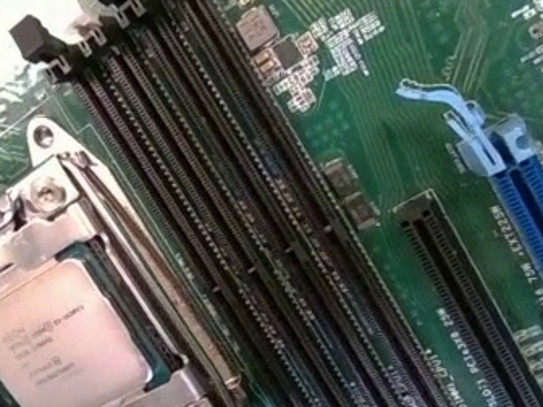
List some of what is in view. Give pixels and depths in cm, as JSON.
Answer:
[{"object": "cpu", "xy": [60, 348], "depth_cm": 16.0}, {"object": "green motherboard", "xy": [362, 118], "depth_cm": 14.4}]

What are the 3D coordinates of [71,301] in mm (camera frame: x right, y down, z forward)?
(-51, 25, 157)

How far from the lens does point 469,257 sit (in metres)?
0.15

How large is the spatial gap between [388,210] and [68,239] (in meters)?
0.08

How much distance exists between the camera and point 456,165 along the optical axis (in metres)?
0.14

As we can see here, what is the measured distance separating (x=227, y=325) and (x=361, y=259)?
37 mm

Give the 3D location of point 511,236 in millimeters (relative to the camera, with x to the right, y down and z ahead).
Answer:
(52, 8, 146)

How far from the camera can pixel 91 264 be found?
15.6 cm

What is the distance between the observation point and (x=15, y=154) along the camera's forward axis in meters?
0.16

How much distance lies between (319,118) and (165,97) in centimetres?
3.5

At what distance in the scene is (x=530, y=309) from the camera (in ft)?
0.49

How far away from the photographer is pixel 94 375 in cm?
16.1

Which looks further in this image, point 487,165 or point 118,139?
point 118,139

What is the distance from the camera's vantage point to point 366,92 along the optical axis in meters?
0.14

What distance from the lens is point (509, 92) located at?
13.9cm

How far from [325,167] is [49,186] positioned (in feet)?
0.22

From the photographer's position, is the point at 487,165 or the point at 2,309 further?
the point at 2,309
